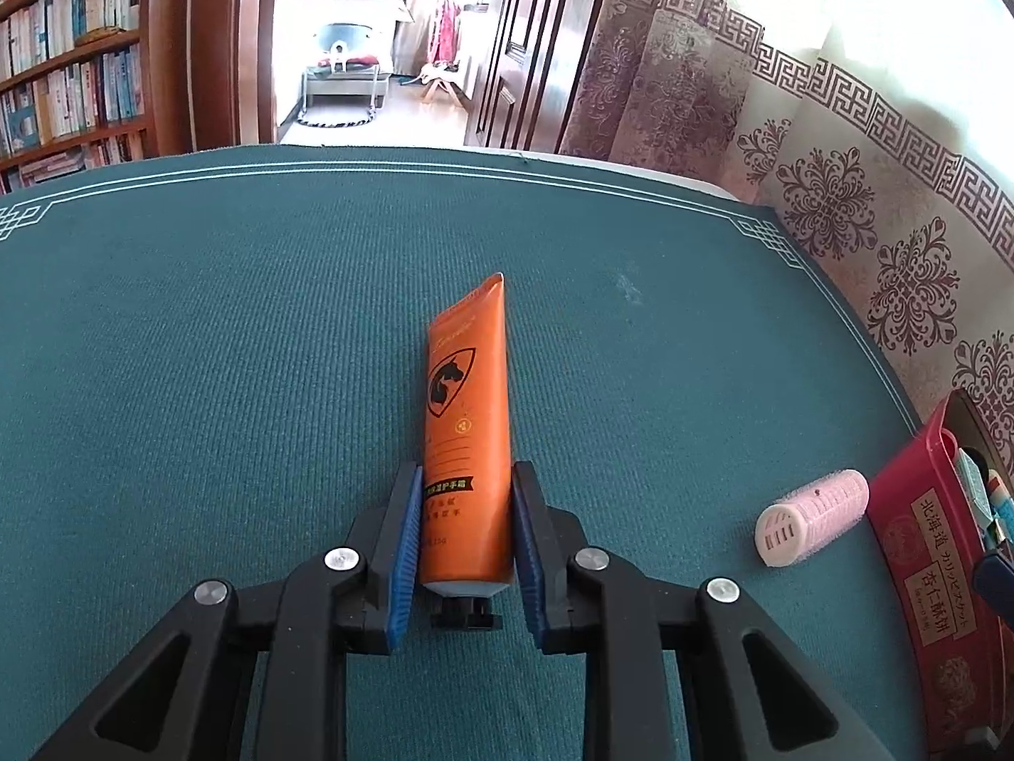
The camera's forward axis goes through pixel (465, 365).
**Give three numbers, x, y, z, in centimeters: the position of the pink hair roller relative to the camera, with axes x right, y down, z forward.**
13.7, 5.5, 11.7

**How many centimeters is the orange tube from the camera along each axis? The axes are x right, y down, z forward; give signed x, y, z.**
0.1, 4.2, 10.1

